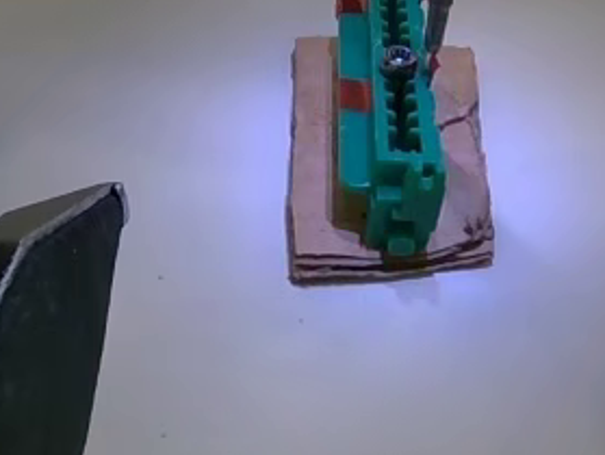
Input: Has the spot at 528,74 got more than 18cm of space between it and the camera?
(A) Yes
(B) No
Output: (B) No
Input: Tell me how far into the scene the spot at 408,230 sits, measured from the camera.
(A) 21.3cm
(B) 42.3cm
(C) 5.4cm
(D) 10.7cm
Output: (D) 10.7cm
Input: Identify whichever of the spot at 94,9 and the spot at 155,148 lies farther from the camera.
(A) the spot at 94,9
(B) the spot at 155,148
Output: (A) the spot at 94,9
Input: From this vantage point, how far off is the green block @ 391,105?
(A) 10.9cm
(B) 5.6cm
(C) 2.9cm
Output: (A) 10.9cm
